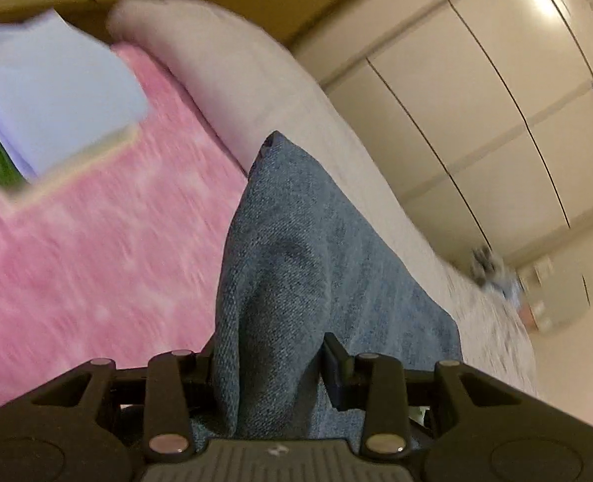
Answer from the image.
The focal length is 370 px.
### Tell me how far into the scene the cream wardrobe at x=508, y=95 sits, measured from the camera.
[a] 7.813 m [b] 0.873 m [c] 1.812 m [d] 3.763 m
[c]

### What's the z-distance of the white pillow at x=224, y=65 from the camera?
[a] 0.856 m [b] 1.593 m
[a]

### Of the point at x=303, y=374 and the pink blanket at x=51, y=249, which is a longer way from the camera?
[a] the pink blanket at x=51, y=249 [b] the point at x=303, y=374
[a]

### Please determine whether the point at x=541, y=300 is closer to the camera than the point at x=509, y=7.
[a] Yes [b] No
[b]

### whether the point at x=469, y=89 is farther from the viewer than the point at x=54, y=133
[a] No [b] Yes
[b]

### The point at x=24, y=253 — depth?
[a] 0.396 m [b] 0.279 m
[a]

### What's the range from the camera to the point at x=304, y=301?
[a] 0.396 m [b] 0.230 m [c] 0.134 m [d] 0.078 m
[c]

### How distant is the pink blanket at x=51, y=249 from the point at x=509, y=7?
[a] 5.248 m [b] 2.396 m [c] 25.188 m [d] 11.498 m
[b]

